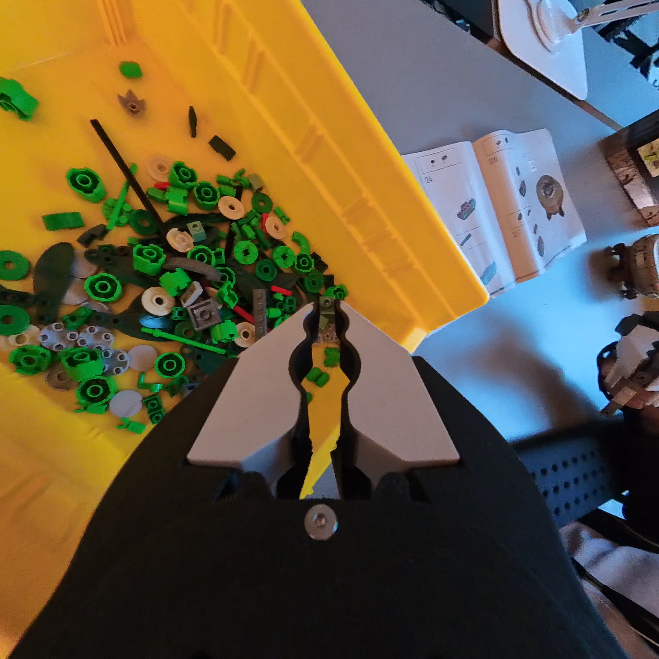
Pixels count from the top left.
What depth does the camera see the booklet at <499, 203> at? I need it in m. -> Roughly 0.326m
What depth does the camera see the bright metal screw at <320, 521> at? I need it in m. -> Roughly 0.053m
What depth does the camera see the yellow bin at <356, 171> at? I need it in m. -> Roughly 0.153m
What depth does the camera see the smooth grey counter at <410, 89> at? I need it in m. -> Roughly 0.289m
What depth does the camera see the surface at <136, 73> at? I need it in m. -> Roughly 0.174m
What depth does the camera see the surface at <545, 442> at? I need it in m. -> Roughly 0.325m
